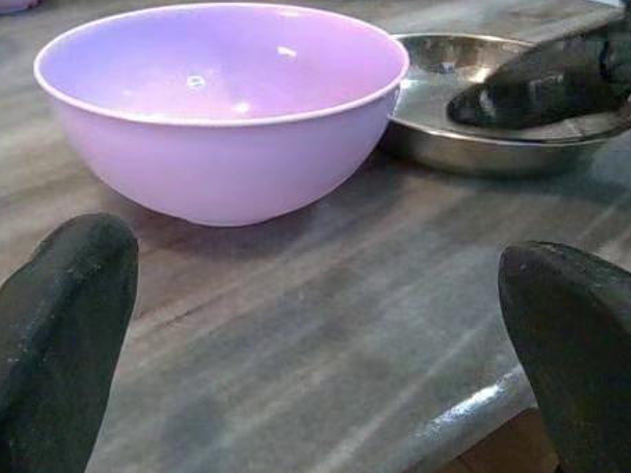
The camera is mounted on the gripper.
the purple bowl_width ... 115 mm
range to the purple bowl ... 274 mm
